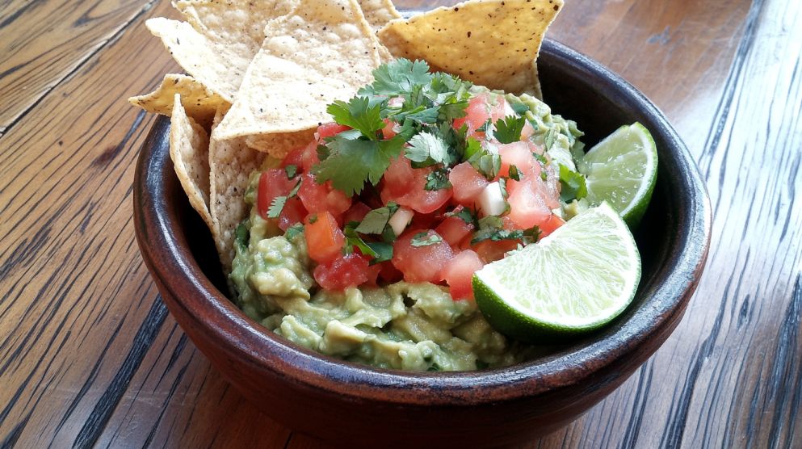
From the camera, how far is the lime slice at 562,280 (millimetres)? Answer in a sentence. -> The estimated depth of the lime slice at 562,280 from the camera is 187 mm.
